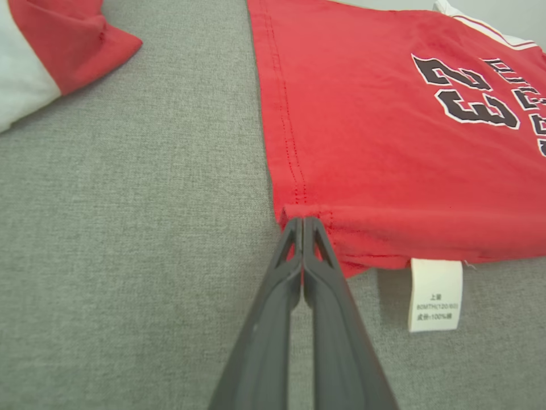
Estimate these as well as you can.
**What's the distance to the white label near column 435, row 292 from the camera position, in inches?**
4.7 in

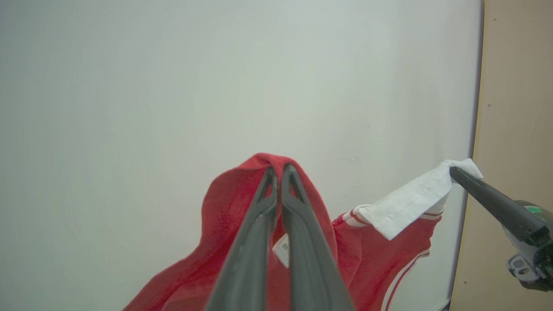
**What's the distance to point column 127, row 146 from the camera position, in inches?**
12.9 in

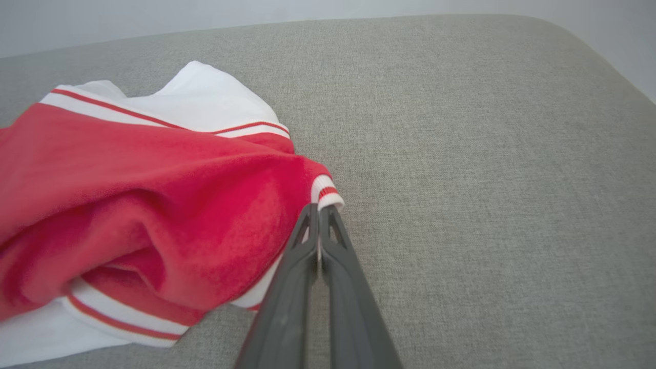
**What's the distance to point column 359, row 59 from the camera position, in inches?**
9.0 in

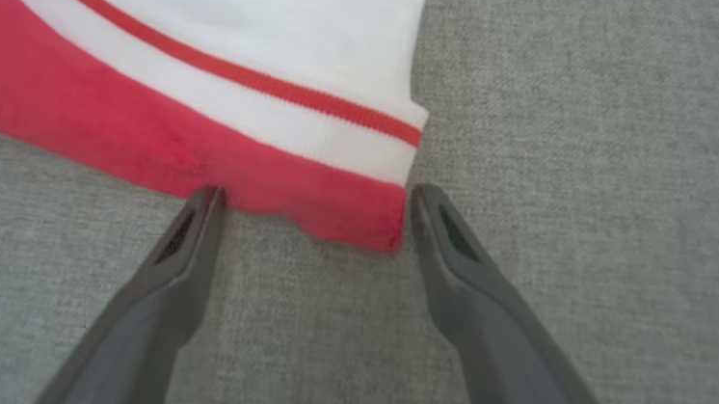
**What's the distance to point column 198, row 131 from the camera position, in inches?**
3.7 in

